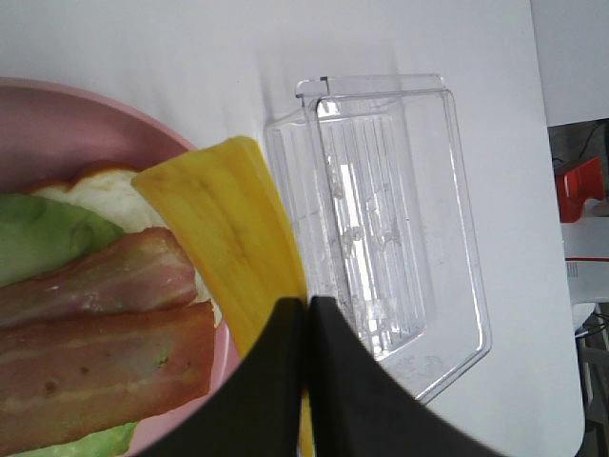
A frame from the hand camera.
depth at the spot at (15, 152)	18.5 cm
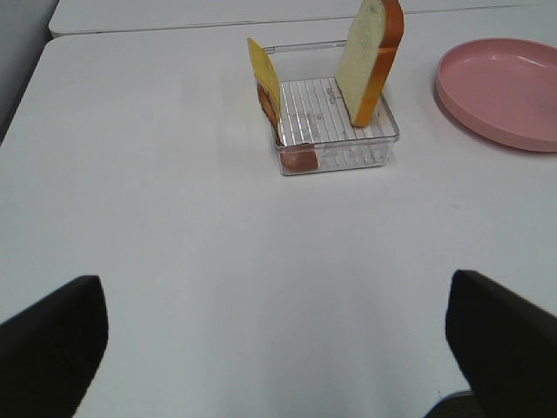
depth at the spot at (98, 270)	40.6 cm
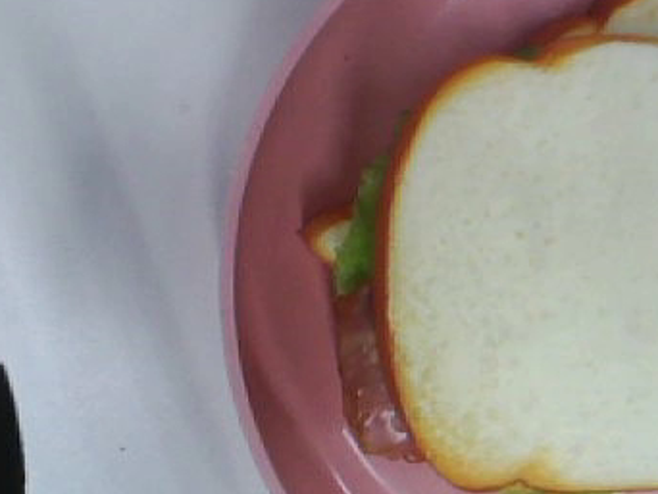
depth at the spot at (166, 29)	24.6 cm
